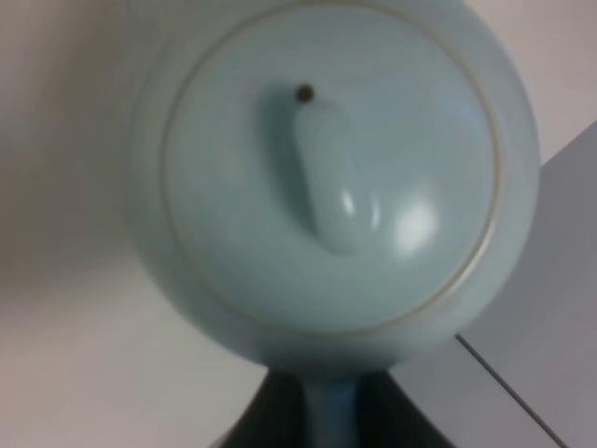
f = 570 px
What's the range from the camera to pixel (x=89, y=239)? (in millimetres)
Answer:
Around 184 millimetres.
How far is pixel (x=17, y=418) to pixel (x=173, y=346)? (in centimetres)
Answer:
Around 6.3 centimetres.
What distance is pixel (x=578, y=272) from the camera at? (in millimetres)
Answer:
Around 405 millimetres.
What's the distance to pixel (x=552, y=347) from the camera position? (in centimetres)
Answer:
Around 38.3 centimetres.
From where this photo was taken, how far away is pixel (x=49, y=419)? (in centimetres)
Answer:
Around 23.0 centimetres.
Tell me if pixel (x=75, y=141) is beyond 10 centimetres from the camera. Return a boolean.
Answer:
True
